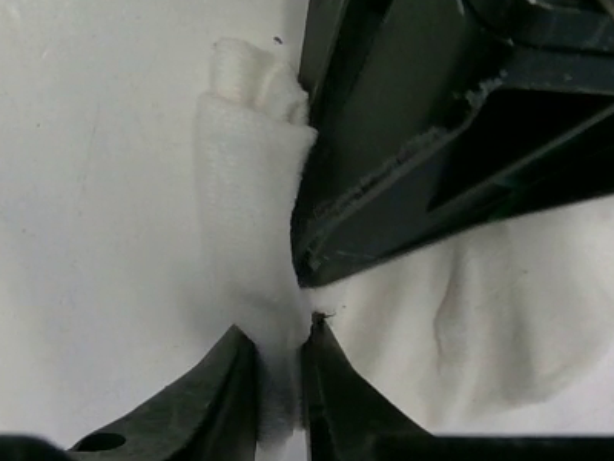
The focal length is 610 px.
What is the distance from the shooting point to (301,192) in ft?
0.420

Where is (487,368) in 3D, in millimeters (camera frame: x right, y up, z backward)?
(50, -38, -168)

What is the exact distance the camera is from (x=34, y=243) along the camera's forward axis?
5.43 inches

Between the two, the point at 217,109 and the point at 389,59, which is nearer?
the point at 389,59

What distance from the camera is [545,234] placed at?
0.157m

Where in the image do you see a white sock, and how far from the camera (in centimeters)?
(249,180), 12.6 centimeters

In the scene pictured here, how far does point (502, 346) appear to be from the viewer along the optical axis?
166mm

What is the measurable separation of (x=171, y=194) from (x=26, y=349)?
54mm

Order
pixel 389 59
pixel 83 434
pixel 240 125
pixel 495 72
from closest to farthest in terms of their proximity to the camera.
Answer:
pixel 495 72, pixel 389 59, pixel 240 125, pixel 83 434

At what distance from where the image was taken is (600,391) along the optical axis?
17.7cm

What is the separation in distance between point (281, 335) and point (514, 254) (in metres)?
0.067

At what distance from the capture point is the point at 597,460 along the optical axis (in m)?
0.033

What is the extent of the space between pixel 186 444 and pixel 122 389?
0.294ft

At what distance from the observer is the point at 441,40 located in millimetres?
71

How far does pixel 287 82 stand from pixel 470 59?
2.58 inches

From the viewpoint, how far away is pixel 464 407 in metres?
0.171

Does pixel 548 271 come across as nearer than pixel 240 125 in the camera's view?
No

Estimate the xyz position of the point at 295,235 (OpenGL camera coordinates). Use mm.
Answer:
(-2, -1, -128)
